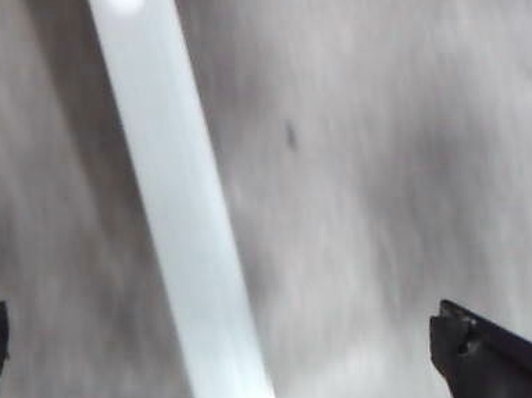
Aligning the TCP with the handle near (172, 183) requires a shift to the left.
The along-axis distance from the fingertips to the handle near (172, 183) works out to 2 cm.
